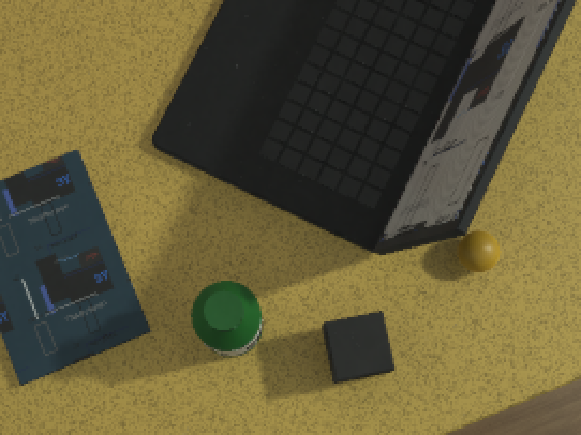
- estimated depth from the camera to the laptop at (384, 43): 93.5 cm
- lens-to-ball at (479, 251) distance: 87.5 cm
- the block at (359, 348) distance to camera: 84.4 cm
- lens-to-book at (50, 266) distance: 89.6 cm
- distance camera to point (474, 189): 70.7 cm
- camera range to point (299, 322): 89.7 cm
